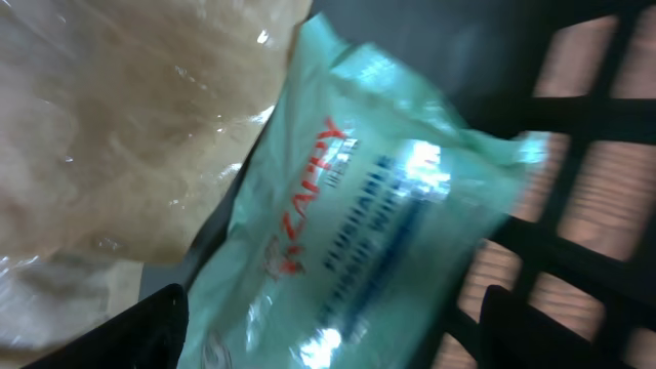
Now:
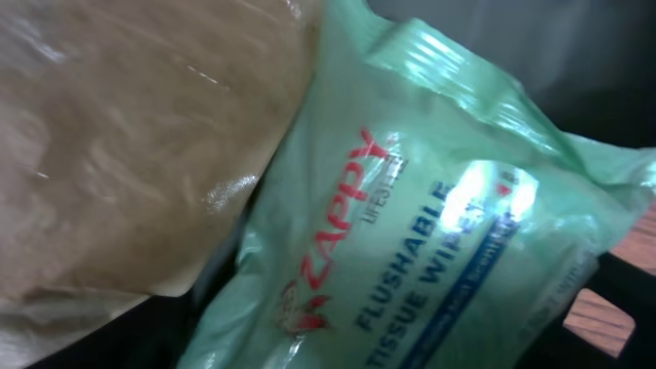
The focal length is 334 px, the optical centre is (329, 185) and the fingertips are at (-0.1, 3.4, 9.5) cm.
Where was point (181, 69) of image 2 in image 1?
[184, 79]
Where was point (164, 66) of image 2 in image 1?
[169, 76]
